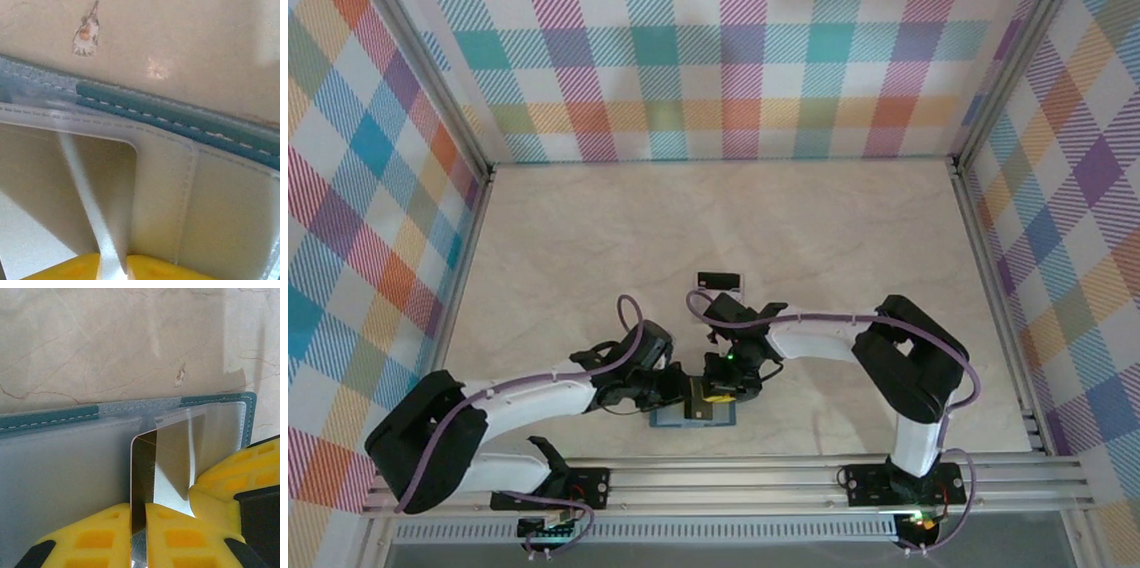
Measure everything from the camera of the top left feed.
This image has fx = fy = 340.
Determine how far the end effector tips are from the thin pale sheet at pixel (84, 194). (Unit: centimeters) 2.9 centimeters in a straight line.
